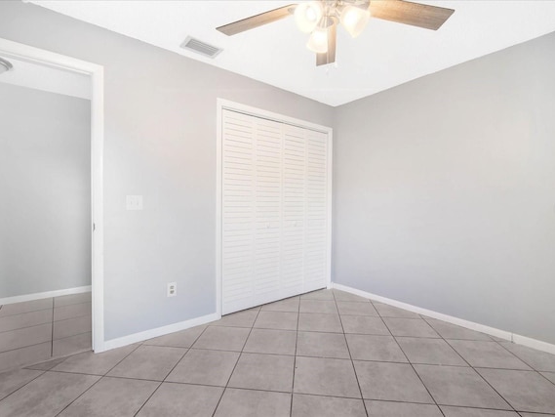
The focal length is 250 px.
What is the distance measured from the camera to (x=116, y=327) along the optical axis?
202 centimetres

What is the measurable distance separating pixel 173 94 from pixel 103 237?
1.35 meters

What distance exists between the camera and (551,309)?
1.96 meters

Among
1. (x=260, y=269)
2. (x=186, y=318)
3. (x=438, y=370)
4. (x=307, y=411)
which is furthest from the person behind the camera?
(x=260, y=269)

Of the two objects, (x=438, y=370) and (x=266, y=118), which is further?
(x=266, y=118)

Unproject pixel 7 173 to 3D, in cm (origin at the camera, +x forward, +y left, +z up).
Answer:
(293, 311, 41)

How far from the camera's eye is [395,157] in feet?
9.47

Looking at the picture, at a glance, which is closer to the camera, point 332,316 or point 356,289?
point 332,316

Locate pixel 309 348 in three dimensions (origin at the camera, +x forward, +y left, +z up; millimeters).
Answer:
(2042, -262, -1128)

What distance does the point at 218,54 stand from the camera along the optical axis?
2.29m

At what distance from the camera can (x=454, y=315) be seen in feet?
8.03

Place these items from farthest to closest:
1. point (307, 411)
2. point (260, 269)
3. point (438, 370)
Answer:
point (260, 269) > point (438, 370) > point (307, 411)

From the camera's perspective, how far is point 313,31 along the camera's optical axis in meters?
1.47

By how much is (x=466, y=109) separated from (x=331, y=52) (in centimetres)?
159

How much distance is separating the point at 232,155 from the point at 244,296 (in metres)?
1.51

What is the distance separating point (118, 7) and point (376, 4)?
171 centimetres

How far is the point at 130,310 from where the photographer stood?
2.08m

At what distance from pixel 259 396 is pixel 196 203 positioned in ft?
5.31

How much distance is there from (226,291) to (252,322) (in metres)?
0.40

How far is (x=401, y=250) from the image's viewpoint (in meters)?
2.83

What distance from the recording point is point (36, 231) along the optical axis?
10.1 ft

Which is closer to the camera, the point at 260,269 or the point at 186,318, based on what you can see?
the point at 186,318

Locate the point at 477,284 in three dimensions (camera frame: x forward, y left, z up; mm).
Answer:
(2301, -1833, -696)
